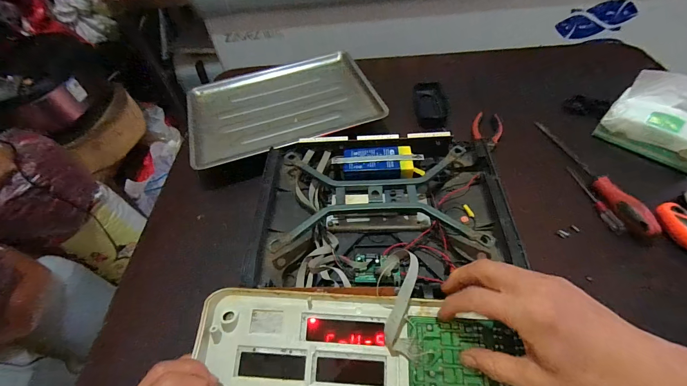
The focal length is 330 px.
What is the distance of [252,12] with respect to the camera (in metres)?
1.102

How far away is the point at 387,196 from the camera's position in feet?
1.425

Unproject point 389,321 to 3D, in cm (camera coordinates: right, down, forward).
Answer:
(4.4, 12.1, 30.6)

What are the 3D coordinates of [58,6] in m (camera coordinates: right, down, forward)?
(-1.289, -0.842, 1.474)

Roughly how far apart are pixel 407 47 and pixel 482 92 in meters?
0.654

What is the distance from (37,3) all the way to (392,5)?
5.036 ft

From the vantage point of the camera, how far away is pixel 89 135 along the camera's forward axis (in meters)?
1.097

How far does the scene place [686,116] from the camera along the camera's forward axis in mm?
475

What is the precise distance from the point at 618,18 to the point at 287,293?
135.3 cm

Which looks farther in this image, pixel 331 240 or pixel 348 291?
pixel 331 240

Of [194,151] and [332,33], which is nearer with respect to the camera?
[194,151]

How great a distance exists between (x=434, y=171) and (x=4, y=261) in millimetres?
999

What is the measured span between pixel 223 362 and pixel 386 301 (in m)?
0.172

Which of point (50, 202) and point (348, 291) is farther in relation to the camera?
point (50, 202)

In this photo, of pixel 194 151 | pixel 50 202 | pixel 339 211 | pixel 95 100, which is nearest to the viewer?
pixel 339 211

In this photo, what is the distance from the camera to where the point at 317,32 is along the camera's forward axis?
119.0 centimetres

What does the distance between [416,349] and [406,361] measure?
0.014 m

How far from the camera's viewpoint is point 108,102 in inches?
46.48

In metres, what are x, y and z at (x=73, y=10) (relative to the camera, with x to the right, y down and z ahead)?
(-1.249, -0.847, 1.510)

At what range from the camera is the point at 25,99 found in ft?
3.301

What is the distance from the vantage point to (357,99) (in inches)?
24.33

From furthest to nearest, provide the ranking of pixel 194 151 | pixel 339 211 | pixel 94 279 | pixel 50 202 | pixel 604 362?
pixel 94 279
pixel 50 202
pixel 194 151
pixel 339 211
pixel 604 362

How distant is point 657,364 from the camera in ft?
0.725
